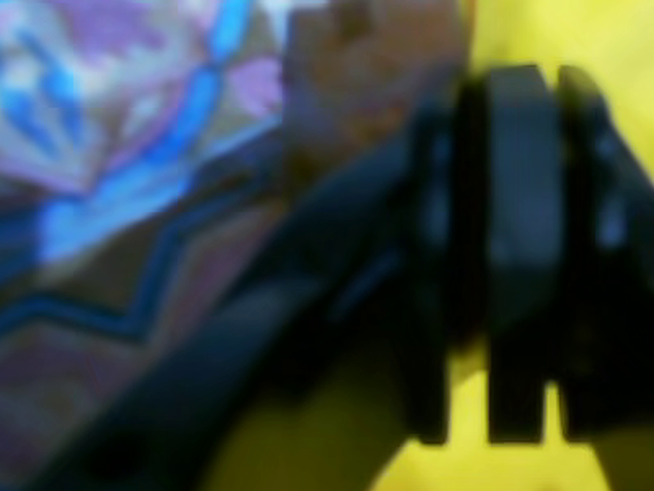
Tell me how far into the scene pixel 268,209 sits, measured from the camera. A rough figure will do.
That's 17 cm.
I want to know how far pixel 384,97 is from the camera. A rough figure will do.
Around 17 cm.
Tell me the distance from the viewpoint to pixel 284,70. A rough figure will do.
That's 17 cm.
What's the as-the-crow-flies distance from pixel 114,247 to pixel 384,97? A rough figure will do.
I get 6 cm.
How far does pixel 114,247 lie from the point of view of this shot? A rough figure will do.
About 17 cm from the camera.
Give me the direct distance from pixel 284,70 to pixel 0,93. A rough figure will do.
5 cm or so.
